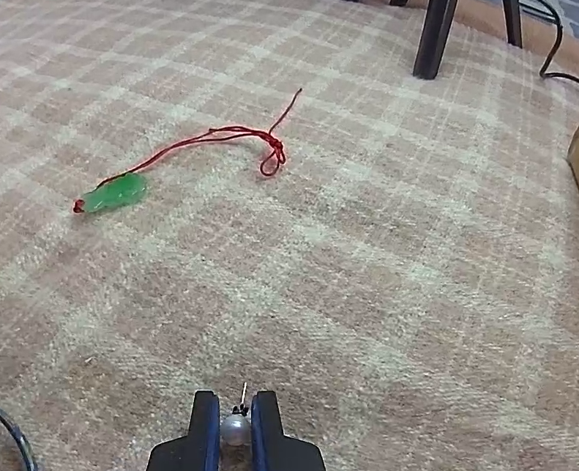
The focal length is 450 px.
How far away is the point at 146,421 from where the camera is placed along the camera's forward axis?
120 millimetres

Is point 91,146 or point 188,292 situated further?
point 91,146

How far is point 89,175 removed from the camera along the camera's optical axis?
191mm

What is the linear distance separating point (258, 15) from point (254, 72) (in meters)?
0.100

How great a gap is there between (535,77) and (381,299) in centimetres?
24.4

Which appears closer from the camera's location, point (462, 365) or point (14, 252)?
point (462, 365)

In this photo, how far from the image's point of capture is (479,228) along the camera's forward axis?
0.584 ft

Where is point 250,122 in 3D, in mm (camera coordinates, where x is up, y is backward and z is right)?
(56, -218, -18)

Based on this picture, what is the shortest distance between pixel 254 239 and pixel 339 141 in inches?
2.87

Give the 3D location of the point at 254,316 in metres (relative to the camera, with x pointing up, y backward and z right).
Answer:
(-0.026, -0.146, -0.011)

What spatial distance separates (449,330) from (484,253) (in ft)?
0.138

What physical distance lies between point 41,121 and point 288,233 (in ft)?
0.523

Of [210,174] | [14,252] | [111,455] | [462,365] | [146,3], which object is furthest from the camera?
[146,3]

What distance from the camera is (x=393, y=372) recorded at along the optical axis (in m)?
0.134

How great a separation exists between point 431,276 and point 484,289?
0.022m

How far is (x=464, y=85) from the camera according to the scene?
10.24 inches

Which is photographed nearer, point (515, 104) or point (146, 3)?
point (515, 104)

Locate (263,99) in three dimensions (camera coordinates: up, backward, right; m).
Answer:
(0.072, -0.232, -0.012)

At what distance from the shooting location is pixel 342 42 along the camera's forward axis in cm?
28.8

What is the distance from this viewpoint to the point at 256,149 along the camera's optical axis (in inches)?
8.02

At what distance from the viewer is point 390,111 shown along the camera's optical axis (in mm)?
231

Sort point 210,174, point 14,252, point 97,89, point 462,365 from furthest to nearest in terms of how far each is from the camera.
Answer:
point 97,89, point 210,174, point 14,252, point 462,365

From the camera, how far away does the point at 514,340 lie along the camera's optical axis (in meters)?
0.143
